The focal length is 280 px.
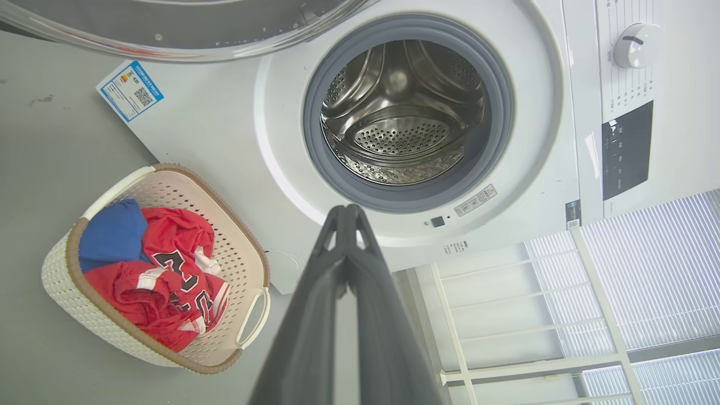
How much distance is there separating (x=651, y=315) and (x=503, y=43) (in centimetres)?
186.8

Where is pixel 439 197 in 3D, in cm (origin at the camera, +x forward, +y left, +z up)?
(53.2, -15.8, -0.6)

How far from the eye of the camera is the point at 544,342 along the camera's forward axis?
159.1 centimetres

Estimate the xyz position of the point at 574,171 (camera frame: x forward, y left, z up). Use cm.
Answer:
(45.1, -36.5, 3.9)

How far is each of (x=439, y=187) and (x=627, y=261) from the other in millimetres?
1666

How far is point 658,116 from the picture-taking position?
0.41 meters

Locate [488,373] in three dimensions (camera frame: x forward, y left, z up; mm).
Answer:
(1701, -832, -1134)

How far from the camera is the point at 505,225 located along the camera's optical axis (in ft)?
1.72

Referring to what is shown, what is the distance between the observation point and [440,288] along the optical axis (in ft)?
6.54

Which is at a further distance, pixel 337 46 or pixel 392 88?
pixel 392 88

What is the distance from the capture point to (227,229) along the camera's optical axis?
1.736 ft

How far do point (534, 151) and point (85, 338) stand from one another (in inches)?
29.31

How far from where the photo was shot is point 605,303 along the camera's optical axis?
146.2 centimetres

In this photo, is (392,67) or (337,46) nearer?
(337,46)

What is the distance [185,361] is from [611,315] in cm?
200.2

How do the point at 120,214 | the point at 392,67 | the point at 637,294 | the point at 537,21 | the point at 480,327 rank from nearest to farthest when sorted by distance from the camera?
the point at 537,21
the point at 120,214
the point at 392,67
the point at 637,294
the point at 480,327

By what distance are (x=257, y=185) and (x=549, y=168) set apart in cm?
52.3

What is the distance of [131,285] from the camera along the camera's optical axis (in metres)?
0.35

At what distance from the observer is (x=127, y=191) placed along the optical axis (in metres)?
0.42

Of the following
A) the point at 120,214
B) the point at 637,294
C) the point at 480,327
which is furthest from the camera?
the point at 480,327

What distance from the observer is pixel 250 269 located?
0.55 metres

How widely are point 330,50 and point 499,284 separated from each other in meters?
1.89

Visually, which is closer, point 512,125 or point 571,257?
point 512,125
